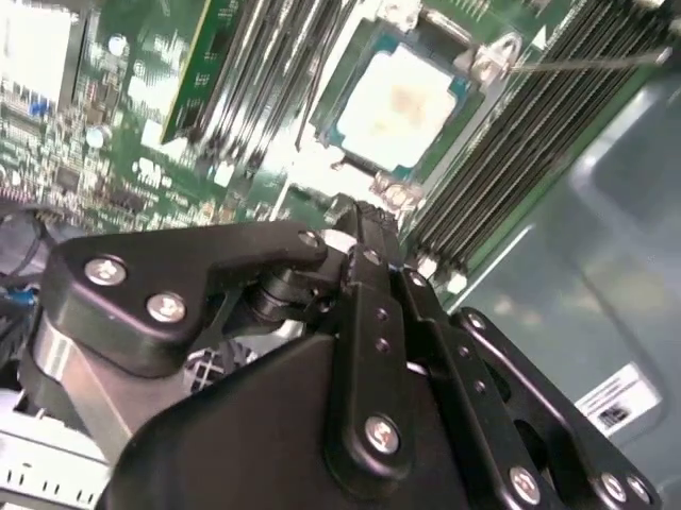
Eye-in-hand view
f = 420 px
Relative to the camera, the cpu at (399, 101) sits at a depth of 187 mm.
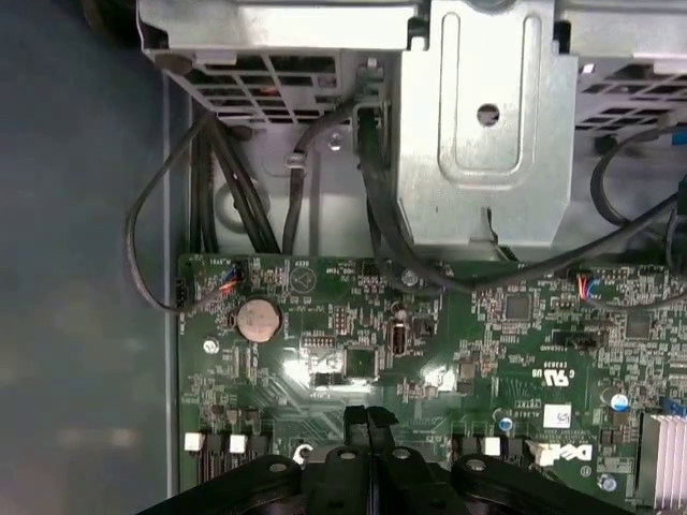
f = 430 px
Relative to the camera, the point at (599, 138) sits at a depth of 211 mm.
